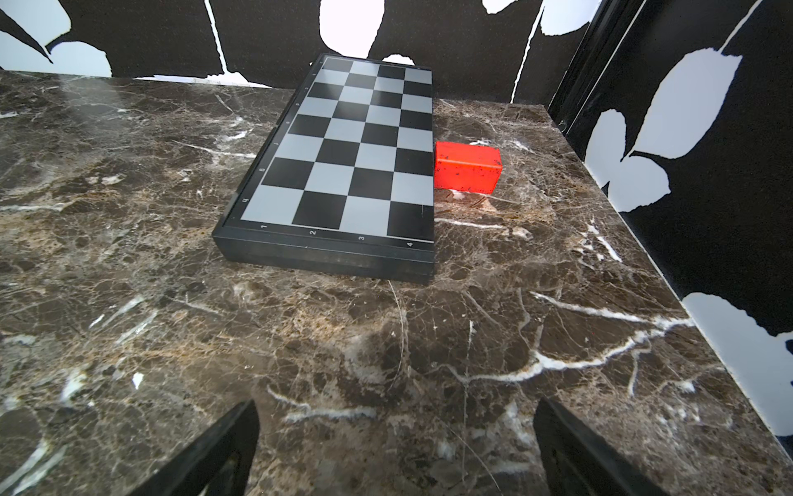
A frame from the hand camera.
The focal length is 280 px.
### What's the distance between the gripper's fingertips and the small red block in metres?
0.202

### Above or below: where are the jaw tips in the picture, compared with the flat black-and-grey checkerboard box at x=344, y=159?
below

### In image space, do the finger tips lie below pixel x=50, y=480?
no

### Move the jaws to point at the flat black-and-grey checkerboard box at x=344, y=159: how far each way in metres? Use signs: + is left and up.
(0.041, 0.051)

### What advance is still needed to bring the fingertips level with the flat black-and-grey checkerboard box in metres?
0.174

